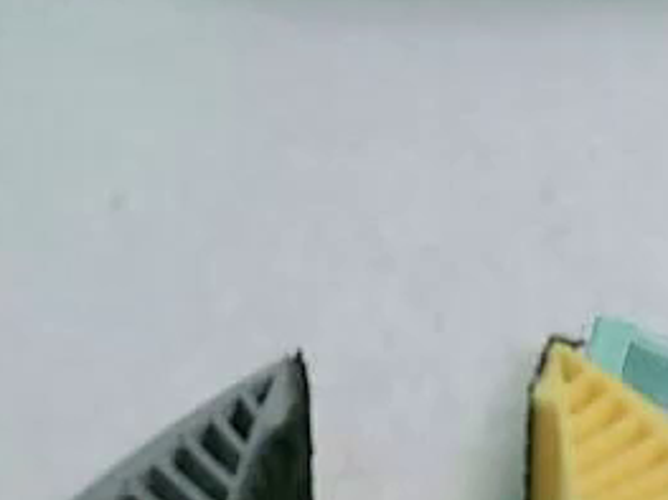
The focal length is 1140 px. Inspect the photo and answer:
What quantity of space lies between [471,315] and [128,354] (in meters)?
0.094

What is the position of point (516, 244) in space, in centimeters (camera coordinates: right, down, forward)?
(5.4, -0.1, 33.9)

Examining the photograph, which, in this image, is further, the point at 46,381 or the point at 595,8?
the point at 595,8

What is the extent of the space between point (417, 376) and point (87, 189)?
0.419 ft

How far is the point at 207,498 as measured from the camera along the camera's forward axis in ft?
0.356

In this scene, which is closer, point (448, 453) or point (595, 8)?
point (448, 453)

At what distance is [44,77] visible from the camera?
16.08 inches

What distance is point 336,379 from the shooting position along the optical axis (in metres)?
0.305

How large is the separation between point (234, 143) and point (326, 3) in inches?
3.51

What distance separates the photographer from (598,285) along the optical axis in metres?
0.326

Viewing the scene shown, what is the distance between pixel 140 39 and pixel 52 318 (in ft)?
0.458

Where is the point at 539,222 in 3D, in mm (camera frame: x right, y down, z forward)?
(62, -8, 346)

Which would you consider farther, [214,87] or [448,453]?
[214,87]

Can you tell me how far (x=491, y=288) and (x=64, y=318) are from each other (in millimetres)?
120

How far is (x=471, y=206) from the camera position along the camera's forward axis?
352 millimetres

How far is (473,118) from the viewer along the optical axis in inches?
15.09

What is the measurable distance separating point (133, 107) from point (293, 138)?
5.9cm

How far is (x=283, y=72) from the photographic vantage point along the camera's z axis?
406 millimetres

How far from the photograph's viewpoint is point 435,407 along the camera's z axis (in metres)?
0.297

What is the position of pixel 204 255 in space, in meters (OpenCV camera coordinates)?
(-0.038, 0.001, 0.341)

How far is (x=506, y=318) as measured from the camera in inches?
12.54
